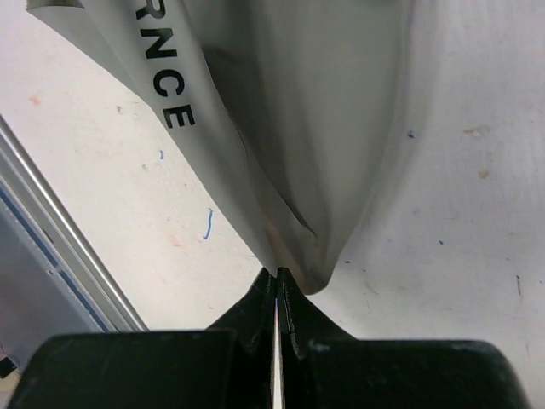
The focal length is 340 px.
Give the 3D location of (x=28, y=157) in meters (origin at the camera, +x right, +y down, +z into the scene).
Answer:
(-0.178, -0.037, 0.235)

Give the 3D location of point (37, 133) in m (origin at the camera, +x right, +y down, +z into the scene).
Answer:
(-0.157, -0.050, 0.216)

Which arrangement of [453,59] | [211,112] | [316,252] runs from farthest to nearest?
[316,252] > [211,112] > [453,59]

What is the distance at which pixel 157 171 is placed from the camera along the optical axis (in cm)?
18.3

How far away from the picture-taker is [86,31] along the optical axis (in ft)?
0.48

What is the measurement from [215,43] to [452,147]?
96 mm

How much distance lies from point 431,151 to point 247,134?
0.07 m

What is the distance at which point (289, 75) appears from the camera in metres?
0.12

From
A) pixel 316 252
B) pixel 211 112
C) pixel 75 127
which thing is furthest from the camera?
pixel 75 127

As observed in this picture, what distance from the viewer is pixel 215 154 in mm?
133

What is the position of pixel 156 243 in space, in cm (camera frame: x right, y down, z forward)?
(-8.1, 2.2, 22.0)

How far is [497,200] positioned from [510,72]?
0.04 meters

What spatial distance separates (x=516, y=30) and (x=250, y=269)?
153mm

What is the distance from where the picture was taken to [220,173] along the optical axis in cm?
13.6

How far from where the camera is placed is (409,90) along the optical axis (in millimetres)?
108

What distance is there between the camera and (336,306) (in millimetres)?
174

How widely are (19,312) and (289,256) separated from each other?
460mm

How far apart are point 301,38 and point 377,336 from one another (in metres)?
0.15

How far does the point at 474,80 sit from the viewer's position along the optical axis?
99mm

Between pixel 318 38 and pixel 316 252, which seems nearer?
pixel 318 38

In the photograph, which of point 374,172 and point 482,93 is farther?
point 374,172

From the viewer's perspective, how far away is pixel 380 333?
0.17m
